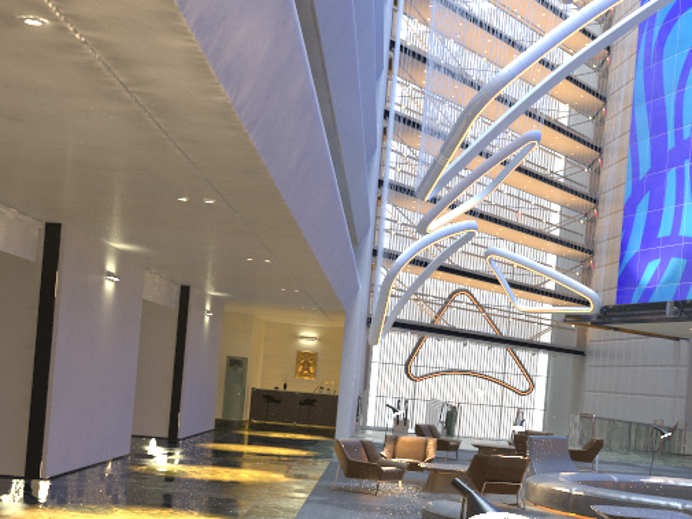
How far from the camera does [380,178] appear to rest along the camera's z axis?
45448 millimetres

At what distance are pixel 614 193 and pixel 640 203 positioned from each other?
57.7 feet

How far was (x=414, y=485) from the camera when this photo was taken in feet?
64.7

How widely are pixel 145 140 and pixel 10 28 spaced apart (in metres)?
3.05

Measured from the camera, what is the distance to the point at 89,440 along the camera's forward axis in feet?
61.4

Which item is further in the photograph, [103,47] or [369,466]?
[369,466]

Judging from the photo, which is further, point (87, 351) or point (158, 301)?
point (158, 301)

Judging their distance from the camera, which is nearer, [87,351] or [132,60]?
[132,60]

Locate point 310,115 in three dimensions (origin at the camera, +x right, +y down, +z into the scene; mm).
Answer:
(-316, -1308, 11398)

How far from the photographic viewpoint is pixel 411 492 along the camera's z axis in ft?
60.6

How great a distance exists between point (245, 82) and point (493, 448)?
19.9 metres

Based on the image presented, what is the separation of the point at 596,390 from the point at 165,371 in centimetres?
3482

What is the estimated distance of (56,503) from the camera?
548 inches

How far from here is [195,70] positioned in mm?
7490

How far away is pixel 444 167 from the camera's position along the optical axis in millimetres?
27490

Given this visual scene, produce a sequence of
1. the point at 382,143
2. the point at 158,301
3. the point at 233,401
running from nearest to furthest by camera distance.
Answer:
the point at 158,301 < the point at 233,401 < the point at 382,143

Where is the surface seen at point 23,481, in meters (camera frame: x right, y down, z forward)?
(-4.19, 2.91, 16.00)

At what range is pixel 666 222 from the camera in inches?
1551

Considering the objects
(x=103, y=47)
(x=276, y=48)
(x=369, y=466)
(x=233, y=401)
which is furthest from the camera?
(x=233, y=401)

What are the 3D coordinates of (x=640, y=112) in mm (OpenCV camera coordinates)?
(10201, -5066, 42080)

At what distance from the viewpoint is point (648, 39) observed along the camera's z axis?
138ft

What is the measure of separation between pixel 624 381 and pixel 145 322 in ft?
104

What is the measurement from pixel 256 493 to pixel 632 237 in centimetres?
2755
